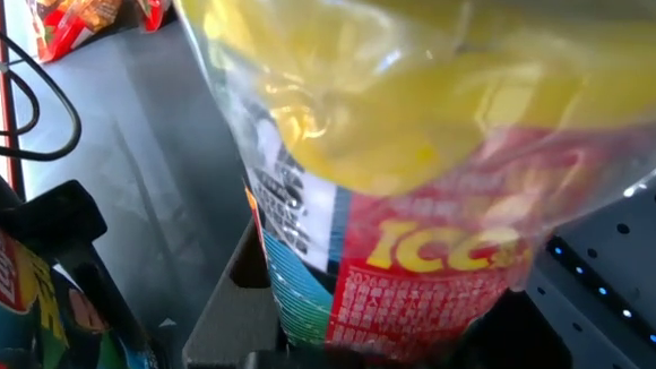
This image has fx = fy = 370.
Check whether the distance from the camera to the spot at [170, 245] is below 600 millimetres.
Yes
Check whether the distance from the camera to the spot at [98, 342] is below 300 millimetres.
Yes
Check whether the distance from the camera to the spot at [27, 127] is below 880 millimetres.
Yes
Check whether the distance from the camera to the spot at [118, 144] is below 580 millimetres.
Yes
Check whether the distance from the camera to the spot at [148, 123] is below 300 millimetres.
No
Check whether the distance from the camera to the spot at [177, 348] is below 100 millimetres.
No
